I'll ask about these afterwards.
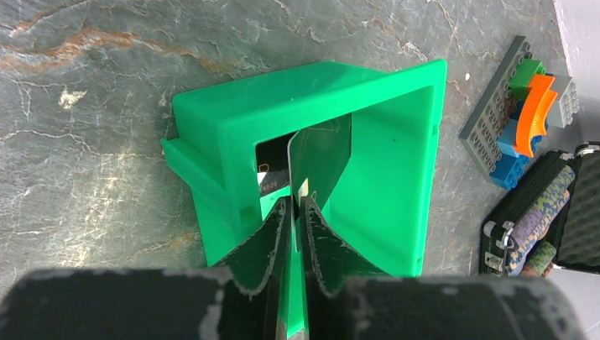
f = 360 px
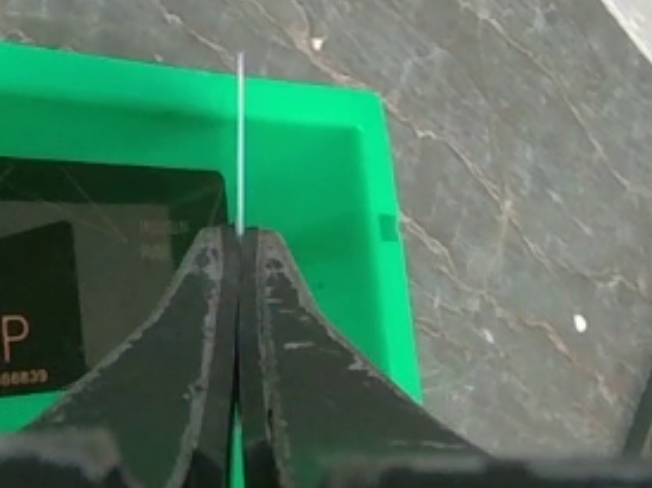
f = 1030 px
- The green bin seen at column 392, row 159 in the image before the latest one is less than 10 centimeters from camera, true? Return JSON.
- {"estimate": false}
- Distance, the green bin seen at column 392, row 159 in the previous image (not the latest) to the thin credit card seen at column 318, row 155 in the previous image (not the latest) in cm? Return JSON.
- {"estimate_cm": 4.8}
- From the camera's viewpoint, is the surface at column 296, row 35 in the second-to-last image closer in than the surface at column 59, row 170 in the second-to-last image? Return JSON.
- {"estimate": false}
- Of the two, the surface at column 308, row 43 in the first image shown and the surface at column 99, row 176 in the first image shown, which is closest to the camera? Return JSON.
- {"estimate": "surface at column 99, row 176 in the first image shown"}
